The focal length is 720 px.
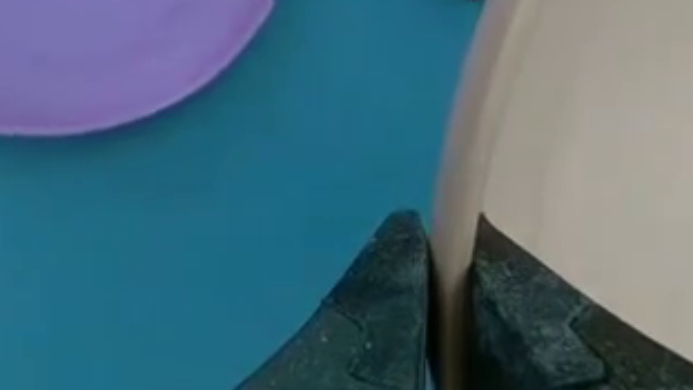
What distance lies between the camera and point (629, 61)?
121mm

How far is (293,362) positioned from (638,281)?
0.09 metres

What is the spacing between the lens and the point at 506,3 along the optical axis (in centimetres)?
8.1

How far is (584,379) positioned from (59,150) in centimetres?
26.8

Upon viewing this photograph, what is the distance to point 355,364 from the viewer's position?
0.06 m

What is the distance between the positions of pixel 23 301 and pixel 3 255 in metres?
0.02

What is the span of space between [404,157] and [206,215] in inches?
3.71

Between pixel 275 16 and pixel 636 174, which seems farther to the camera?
pixel 275 16

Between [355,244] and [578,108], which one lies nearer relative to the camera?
[578,108]

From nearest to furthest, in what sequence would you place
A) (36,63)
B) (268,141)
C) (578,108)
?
(578,108)
(36,63)
(268,141)

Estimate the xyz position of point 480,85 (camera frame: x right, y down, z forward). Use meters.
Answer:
(0.016, -0.013, 0.083)

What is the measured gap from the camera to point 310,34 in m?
0.33

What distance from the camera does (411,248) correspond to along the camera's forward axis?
91 millimetres

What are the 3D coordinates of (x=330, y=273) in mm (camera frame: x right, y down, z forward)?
(-6, 34, 323)

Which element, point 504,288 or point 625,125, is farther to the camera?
point 625,125

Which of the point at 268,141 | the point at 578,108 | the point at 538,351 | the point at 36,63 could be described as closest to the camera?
the point at 538,351

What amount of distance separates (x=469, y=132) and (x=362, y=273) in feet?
0.07

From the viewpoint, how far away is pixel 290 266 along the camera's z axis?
317mm

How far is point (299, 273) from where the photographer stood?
318mm

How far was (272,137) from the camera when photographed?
318mm

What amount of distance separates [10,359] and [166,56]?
0.425 feet

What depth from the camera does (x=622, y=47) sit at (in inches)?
4.69

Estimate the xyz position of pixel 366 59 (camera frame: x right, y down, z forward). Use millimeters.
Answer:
(10, -64, 334)
